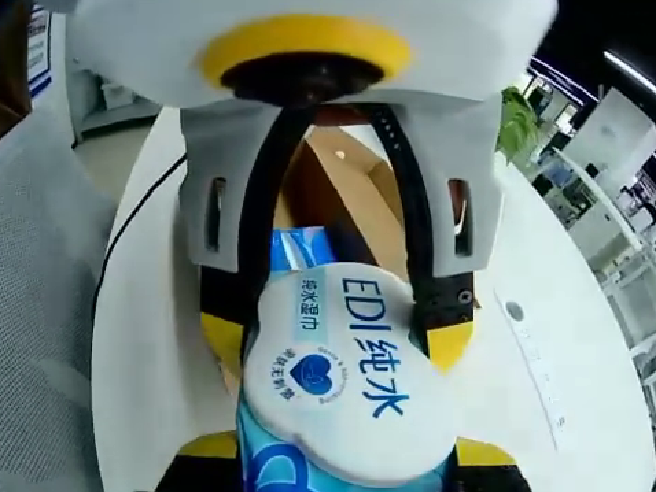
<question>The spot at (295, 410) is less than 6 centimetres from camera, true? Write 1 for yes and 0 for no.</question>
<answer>0</answer>
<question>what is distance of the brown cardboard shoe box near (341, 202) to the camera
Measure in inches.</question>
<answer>Looks like 12.5 inches.</answer>
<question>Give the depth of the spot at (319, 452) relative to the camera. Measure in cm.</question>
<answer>That's 6.6 centimetres.</answer>
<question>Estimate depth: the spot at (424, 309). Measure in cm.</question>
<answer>9.8 centimetres from the camera.</answer>
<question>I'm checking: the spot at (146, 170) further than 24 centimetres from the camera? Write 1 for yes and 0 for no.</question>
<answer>1</answer>
